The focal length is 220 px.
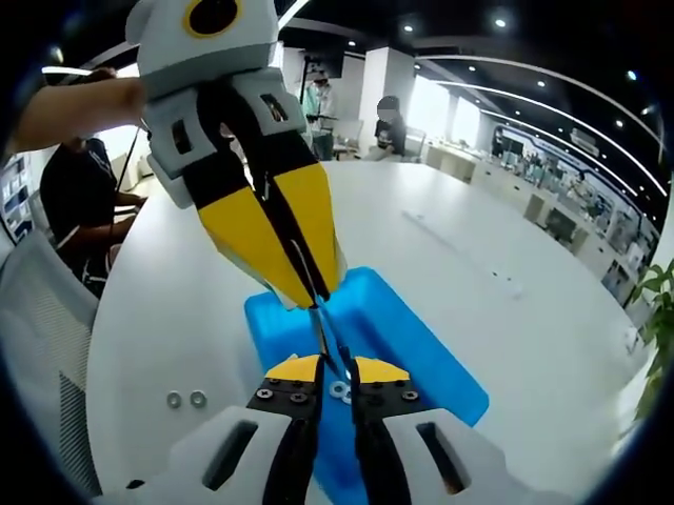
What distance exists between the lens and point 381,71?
2893mm

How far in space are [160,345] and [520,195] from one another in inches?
104.68

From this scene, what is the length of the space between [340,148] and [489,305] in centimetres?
313.2

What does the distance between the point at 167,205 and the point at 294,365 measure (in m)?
0.52

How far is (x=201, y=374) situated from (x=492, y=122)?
6459 millimetres

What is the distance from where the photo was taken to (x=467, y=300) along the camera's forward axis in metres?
0.26

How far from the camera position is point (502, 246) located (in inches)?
16.09

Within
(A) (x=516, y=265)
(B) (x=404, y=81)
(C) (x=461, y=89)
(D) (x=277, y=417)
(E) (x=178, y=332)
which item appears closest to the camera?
(D) (x=277, y=417)

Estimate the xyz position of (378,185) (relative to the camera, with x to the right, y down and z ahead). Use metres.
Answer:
(0.114, -0.205, 0.602)

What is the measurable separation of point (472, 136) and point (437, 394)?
588.8cm

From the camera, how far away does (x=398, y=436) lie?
0.05 m

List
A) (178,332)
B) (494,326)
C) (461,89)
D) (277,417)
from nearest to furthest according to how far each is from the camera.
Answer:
1. (277,417)
2. (178,332)
3. (494,326)
4. (461,89)

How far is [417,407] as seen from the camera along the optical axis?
0.06m

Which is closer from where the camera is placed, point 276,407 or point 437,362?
point 276,407

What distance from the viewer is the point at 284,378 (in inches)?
3.21

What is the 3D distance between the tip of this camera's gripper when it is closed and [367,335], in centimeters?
8.9

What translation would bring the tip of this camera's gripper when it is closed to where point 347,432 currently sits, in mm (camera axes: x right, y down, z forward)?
(3, 71, 6)

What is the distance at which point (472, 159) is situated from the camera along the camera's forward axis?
227.5 centimetres

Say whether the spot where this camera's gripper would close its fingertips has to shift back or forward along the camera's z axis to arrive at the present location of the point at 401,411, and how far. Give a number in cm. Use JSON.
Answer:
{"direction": "back", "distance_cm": 6.4}

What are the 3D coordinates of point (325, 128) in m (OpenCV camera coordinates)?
(-0.128, -1.345, 2.047)

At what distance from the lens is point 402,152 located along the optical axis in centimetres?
222.5

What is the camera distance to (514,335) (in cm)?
21.3

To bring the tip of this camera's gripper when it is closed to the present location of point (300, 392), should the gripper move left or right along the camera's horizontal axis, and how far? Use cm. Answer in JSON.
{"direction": "left", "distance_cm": 1.8}

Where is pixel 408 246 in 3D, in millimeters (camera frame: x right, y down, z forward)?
(115, -19, 355)

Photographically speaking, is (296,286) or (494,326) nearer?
(296,286)

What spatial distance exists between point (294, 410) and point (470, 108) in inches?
238.87

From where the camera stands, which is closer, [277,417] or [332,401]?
[277,417]
